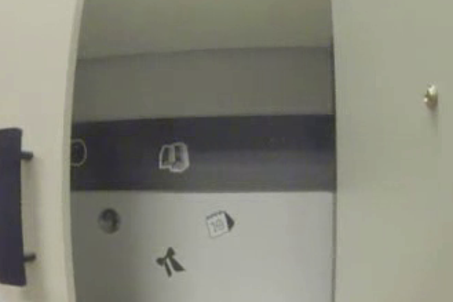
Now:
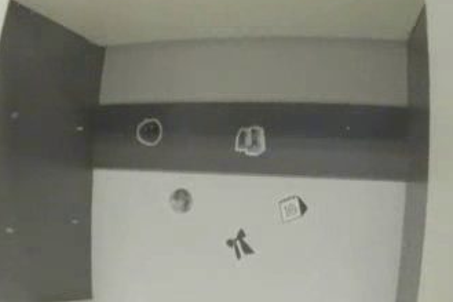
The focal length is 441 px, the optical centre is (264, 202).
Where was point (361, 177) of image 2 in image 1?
[286, 189]
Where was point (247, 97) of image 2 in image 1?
[169, 112]
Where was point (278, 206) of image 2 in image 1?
[206, 222]
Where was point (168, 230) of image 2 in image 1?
[98, 251]
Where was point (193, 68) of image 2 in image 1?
[115, 85]
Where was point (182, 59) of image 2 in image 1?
[104, 77]
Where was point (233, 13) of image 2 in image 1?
[149, 28]
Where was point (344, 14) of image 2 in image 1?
[261, 25]
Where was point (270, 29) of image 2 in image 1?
[189, 43]
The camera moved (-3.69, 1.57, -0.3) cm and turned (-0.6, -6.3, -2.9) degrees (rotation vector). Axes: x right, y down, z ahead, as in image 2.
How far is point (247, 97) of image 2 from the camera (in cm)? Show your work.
Match in image 1: (169, 112)
Lens distortion: too large to triangulate
Depth ≈ 62.2 cm
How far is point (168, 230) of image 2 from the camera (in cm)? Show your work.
Match in image 1: (98, 251)
Lens distortion: too large to triangulate
Depth ≈ 65.3 cm
